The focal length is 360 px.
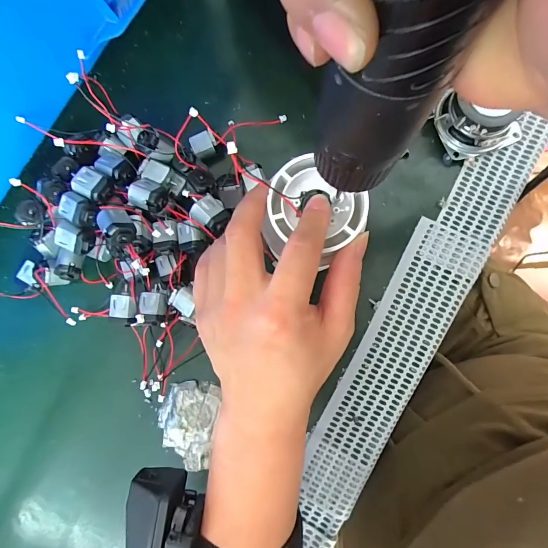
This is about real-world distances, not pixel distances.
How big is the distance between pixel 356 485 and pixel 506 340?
204mm

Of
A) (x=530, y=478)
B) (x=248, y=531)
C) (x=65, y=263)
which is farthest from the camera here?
(x=65, y=263)

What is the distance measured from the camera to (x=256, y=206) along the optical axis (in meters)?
0.187

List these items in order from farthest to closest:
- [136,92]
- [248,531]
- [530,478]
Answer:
1. [136,92]
2. [248,531]
3. [530,478]

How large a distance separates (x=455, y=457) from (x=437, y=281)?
0.426 feet

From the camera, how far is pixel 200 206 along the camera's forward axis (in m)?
0.238

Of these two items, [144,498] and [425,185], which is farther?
[425,185]

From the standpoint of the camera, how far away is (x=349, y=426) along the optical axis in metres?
0.266

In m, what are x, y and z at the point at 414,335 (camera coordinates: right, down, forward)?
(0.104, 0.046, 0.264)

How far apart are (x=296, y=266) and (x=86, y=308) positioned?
19.3cm

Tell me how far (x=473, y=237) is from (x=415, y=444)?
170mm

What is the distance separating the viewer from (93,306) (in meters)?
0.276

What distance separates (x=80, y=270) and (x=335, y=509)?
25.5cm

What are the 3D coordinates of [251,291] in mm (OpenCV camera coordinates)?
(-11, 8, 171)

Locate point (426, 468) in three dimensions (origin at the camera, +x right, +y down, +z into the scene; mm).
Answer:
(116, 148, 270)

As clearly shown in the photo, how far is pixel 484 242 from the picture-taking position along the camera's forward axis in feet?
0.854

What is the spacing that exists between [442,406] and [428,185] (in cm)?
18.0

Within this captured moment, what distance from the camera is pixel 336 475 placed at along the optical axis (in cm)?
26.3

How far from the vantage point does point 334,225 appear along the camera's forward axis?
19.9 centimetres

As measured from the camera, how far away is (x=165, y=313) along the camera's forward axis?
256 mm

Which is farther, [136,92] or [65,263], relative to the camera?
[136,92]

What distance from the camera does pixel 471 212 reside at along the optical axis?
0.866ft

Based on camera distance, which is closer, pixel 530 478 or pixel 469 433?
pixel 530 478
